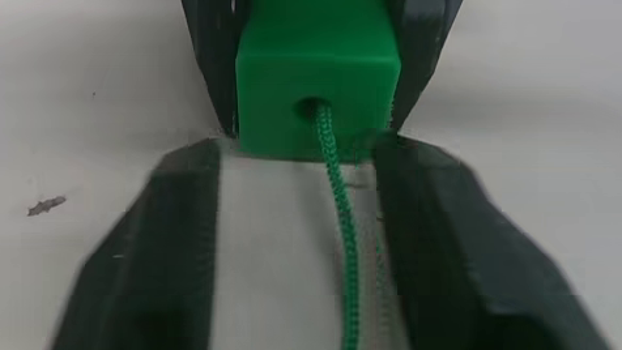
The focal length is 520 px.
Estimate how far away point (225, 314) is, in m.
0.089
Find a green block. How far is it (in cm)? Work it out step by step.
Location: (319, 41)
Edge pixels: (237, 63), (399, 67)
Apparent size = √((399 - 237)² + (67 - 63)²) = 162 px
Actual size ≈ 2.9 cm
Distance = focal length · actual size / apparent size = 520 · 2.9 / 162 = 9.3 cm
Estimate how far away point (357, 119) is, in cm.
9.8
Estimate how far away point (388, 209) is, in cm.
9.3
